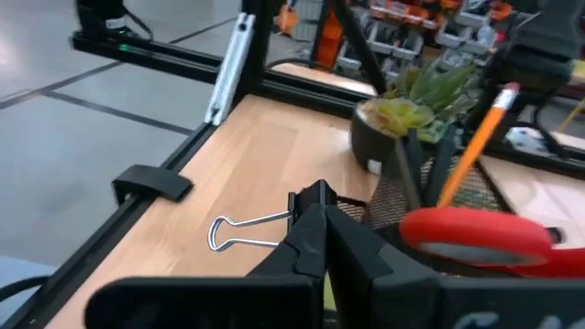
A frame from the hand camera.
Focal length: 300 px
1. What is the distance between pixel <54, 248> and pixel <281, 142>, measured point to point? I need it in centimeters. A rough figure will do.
About 113 cm apart.
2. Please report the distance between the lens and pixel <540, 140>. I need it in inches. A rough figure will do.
Roughly 17 in.
